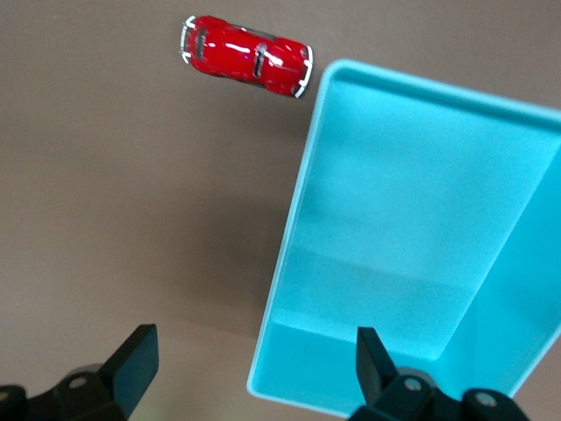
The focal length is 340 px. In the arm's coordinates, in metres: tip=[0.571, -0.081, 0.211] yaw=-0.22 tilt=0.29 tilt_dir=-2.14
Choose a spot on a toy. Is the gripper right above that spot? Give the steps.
Toy: at (246, 57)
Going straight down, the gripper lands at: (290, 193)
Gap right in the image: about -0.033 m
Gap up in the image: about 0.130 m
Image right, in the arm's axes = (cos(yaw), sin(yaw)) = (cos(-0.22), sin(-0.22)) = (0.976, -0.218)
Image up, in the arm's axes = (-sin(yaw), cos(yaw)) = (0.218, 0.976)
Move = gap right * image right + gap up * image up = -0.033 * (0.976, -0.218) + 0.130 * (0.218, 0.976) = (-0.004, 0.134) m
Goal = tip + move = (0.571, -0.081) + (-0.004, 0.134) = (0.567, 0.053) m
Length of the move = sqrt((-0.004)^2 + 0.134^2) = 0.134 m
Lined up (within 0.02 m)? 0.134 >= 0.02, so no
